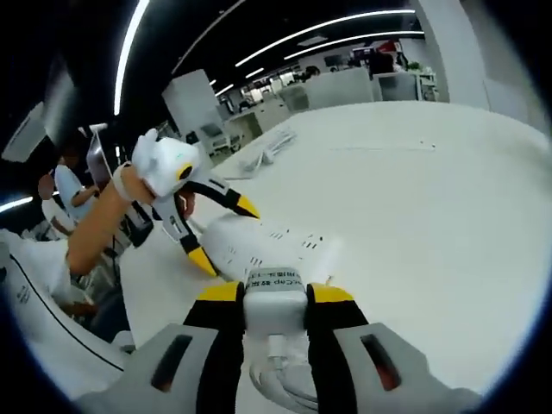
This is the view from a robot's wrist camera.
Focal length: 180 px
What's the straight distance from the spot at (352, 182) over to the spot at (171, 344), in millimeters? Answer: 296 millimeters
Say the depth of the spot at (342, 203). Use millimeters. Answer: 245 millimeters
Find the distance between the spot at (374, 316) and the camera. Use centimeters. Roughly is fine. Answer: 12 centimeters
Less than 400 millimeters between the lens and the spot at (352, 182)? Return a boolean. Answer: true
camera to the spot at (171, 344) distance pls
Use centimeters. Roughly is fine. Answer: 4 centimeters
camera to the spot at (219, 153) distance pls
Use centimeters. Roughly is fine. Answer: 318 centimeters
